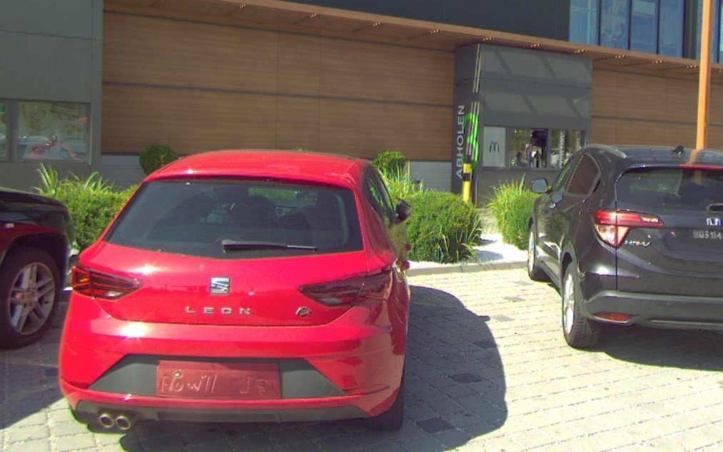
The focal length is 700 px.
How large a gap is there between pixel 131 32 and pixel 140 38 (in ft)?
0.65

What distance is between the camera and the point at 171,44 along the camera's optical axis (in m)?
14.5

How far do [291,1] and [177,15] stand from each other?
247cm

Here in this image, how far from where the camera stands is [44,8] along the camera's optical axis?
12470 millimetres

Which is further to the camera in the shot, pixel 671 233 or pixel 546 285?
pixel 546 285

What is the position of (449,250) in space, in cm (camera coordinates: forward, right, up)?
(872, 110, -29)

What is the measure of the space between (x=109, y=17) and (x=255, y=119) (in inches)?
133

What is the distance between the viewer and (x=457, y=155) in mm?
17198

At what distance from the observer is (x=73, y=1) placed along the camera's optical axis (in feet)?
41.3

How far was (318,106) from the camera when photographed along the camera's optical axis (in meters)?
15.9

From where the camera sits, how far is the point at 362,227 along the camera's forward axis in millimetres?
3587

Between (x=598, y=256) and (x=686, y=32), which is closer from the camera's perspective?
(x=598, y=256)

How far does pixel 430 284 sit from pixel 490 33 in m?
10.0

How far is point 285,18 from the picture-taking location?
15373 millimetres

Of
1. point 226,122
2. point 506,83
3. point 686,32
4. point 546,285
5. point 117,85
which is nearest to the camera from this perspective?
point 546,285

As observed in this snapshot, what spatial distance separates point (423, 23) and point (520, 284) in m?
8.92

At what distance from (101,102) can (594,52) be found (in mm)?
12481

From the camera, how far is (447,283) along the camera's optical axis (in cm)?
764

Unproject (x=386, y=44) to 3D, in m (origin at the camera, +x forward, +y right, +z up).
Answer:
(16.50, 0.62, 4.12)

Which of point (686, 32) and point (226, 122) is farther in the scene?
point (686, 32)

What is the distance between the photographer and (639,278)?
4.80 meters

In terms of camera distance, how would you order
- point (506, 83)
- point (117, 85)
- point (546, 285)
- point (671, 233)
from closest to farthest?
point (671, 233) → point (546, 285) → point (117, 85) → point (506, 83)

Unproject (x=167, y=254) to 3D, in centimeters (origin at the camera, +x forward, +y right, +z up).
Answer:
(333, -86, -12)
